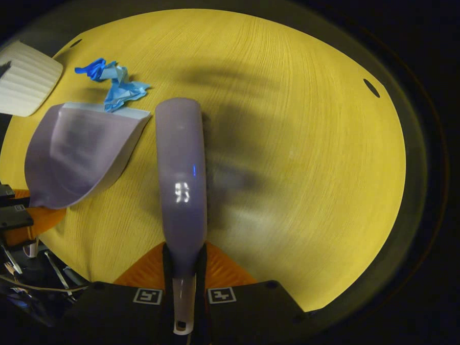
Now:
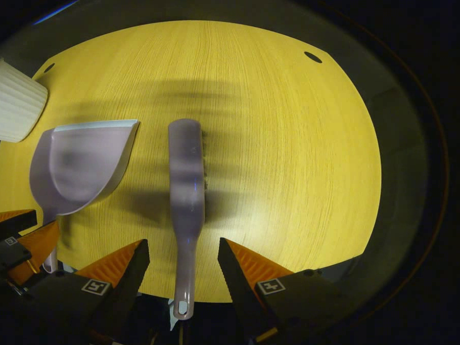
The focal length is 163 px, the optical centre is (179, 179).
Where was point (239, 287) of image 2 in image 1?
on the gripper
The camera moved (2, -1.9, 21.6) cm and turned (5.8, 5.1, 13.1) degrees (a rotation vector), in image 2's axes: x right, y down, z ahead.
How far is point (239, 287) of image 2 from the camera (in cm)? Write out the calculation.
Match in image 1: it moves with the camera, so can't triangulate
Depth by eye ≈ 7.9 cm
